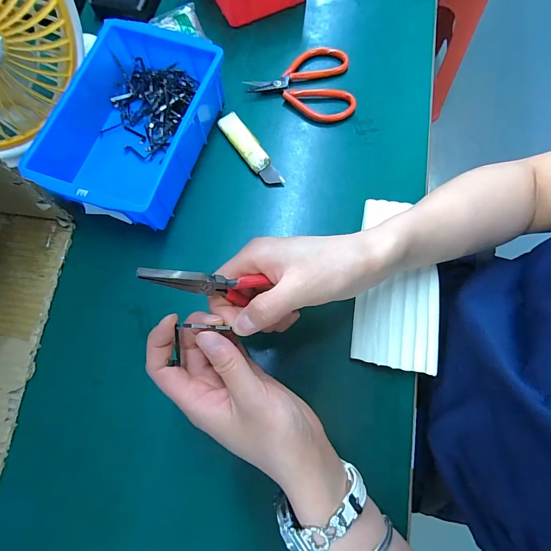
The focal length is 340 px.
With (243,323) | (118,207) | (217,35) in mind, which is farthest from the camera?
(217,35)

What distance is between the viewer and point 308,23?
443 mm

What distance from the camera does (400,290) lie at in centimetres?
32.6

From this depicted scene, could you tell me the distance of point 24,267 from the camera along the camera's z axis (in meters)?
0.349

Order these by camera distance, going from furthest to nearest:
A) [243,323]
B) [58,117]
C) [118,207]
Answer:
[58,117] > [118,207] > [243,323]

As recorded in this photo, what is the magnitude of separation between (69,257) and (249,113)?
257 millimetres

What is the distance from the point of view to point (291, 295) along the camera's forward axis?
222 millimetres

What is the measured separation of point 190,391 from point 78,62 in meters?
0.359

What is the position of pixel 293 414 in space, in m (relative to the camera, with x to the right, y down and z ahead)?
(0.011, 0.089, 0.216)

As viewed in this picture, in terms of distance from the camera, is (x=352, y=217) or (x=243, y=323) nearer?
(x=243, y=323)

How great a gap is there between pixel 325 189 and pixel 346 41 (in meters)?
0.215

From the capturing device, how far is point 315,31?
43.8 cm

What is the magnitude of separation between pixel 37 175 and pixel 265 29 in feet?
1.101

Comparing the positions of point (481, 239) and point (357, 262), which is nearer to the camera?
point (357, 262)

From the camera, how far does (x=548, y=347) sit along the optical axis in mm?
217

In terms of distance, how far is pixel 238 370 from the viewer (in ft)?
0.730

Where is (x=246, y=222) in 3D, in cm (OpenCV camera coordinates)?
(-3.1, -5.7, 36.6)

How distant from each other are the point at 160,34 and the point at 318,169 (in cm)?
21.7

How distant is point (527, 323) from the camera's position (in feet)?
0.791

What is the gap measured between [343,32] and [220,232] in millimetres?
312

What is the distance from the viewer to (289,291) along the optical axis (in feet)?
0.731

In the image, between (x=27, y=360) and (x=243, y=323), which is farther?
(x=27, y=360)

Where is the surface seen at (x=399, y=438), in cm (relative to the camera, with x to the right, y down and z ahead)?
(11.1, 14.6, 30.4)
